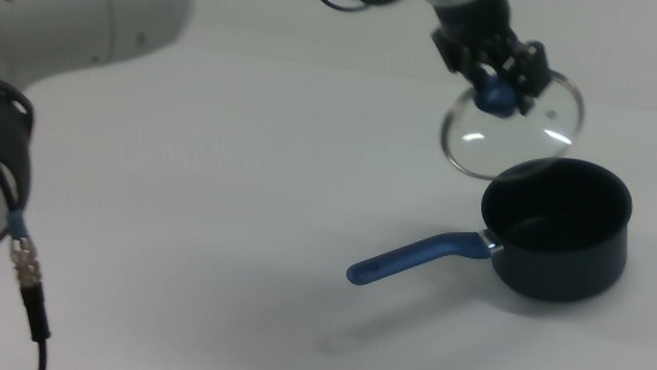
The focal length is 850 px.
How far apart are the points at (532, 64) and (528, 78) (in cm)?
2.0
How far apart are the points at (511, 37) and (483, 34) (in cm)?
3.8
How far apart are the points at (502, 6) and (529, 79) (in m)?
0.082
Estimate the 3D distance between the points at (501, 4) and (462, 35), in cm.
5.0
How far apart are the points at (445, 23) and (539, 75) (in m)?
0.119
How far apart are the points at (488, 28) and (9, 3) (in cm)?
46.6
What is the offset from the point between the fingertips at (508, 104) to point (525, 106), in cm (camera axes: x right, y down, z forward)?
1.4, 0.2, -3.6
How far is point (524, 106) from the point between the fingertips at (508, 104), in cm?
4.0
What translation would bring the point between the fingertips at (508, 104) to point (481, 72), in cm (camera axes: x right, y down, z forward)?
-3.1, -3.7, -0.2
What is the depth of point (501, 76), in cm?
90.5
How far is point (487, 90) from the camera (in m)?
0.982
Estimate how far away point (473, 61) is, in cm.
94.3
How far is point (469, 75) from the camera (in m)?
0.956
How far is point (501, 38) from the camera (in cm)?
87.0
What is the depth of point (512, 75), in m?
0.904
